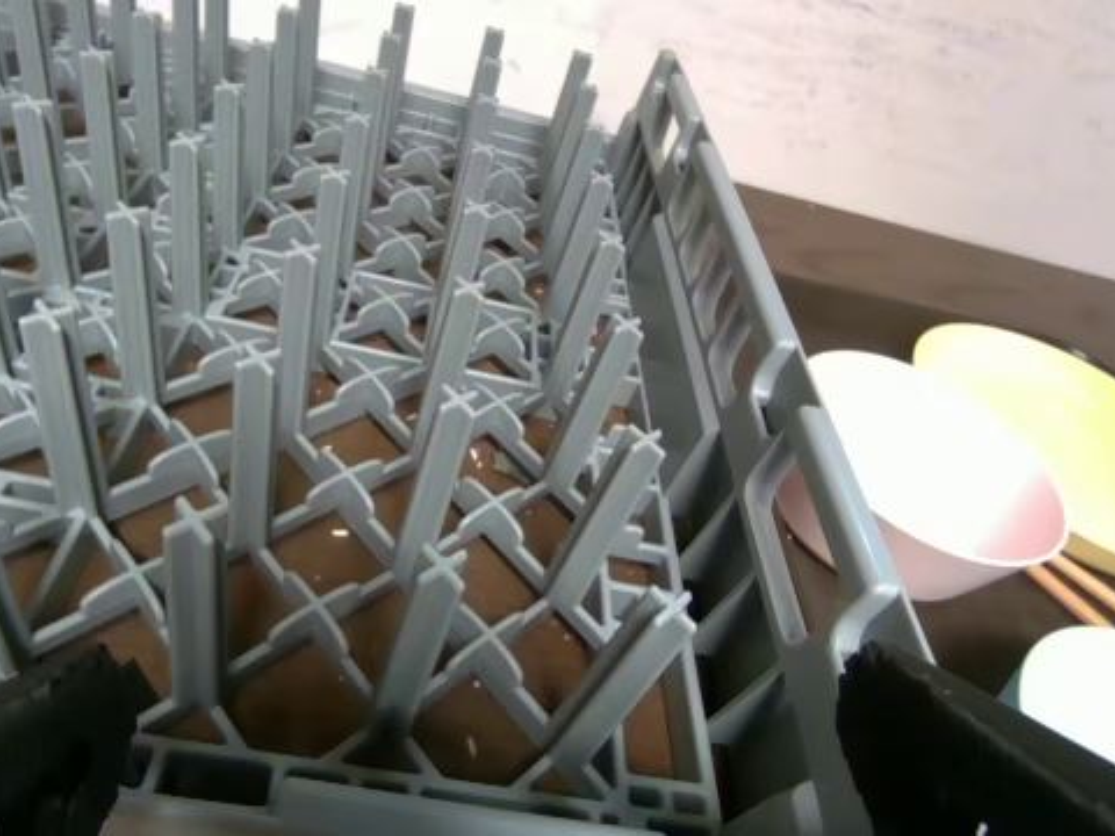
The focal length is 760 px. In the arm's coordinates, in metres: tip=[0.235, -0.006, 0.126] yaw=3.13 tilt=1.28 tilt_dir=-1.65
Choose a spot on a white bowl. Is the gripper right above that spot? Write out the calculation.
White bowl: pixel (934, 502)
Where the gripper would land: below the image
Offset right in the image ~ 0.244 m
Offset up in the image ~ 0.178 m
Image right, in the arm's axes = (cos(yaw), sin(yaw)) = (cos(3.13), sin(3.13)) = (-1.000, 0.012)
Image up, in the arm's axes = (-sin(yaw), cos(yaw)) = (-0.012, -1.000)
Move = offset right * image right + offset up * image up = 0.244 * (-1.000, 0.012) + 0.178 * (-0.012, -1.000) = (-0.246, -0.175) m
Goal = tip + move = (0.235, -0.006) + (-0.246, -0.175) = (-0.011, -0.181) m
Distance to move = sqrt((-0.246)**2 + (-0.175)**2) = 0.302 m
Lined up (within 0.02 m)? 0.302 >= 0.02, so no
